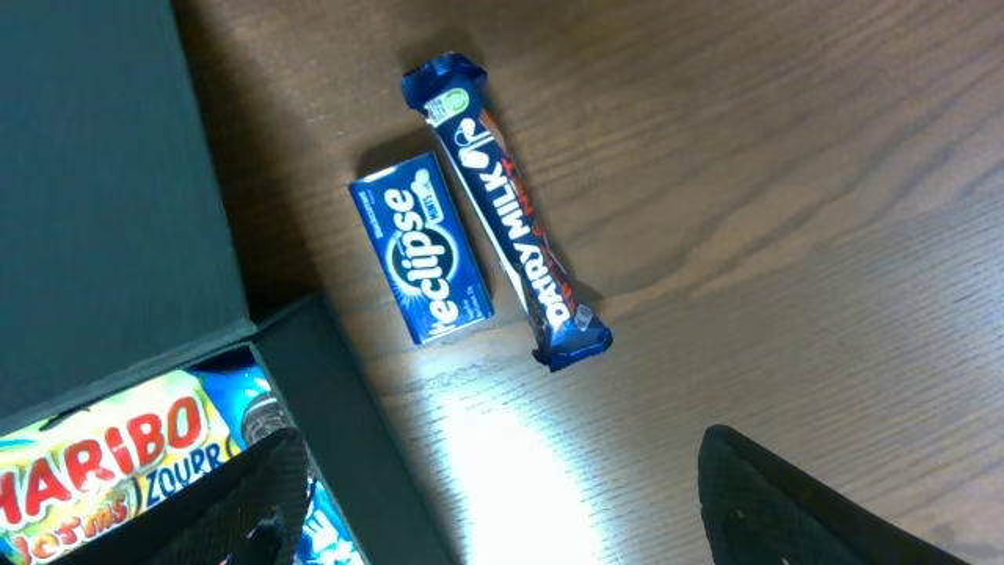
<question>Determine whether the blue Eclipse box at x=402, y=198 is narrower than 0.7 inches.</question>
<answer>no</answer>
